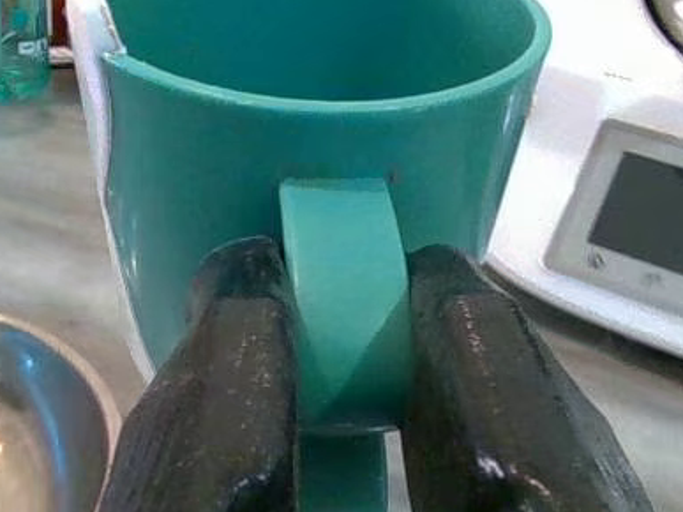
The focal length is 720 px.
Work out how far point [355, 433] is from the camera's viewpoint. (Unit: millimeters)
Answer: 83
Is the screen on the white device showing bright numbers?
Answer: No, the screen is dark and blank.
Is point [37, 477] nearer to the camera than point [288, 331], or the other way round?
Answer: point [288, 331]
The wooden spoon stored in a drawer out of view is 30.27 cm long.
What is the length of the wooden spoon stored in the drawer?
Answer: The wooden spoon is 30.27 cm long.
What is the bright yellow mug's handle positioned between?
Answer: The mug is teal green, not yellow, and its handle is between two dark gripper fingers.
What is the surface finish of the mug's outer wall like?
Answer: Smooth, plain and glossy
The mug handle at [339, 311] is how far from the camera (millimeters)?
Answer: 82
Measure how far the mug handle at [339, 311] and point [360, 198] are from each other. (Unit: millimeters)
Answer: 17
